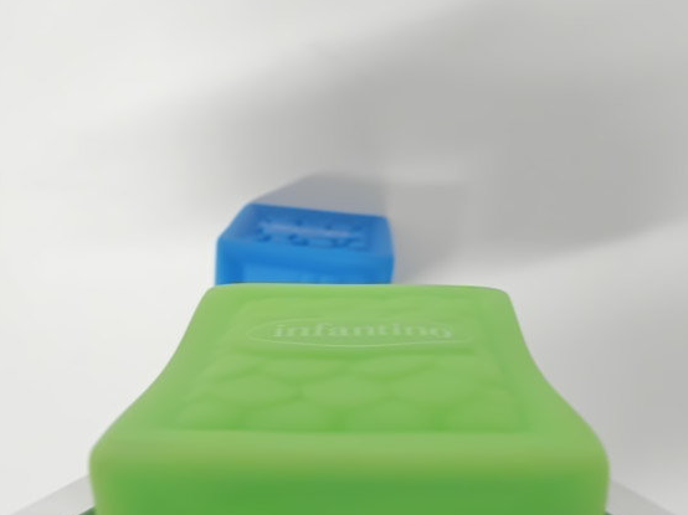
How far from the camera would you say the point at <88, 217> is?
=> 24.2 centimeters.
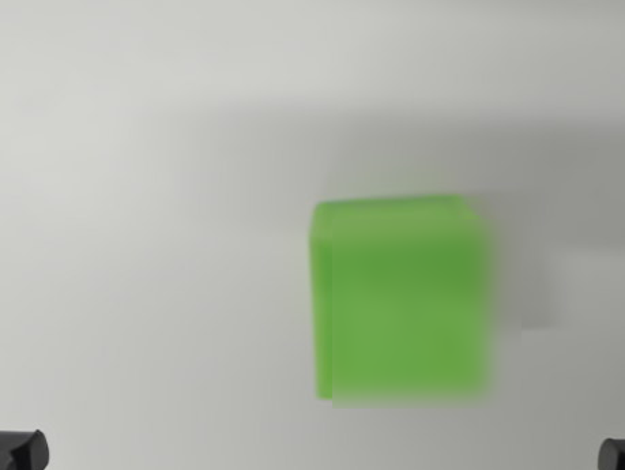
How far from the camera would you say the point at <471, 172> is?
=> 25.3 centimeters.
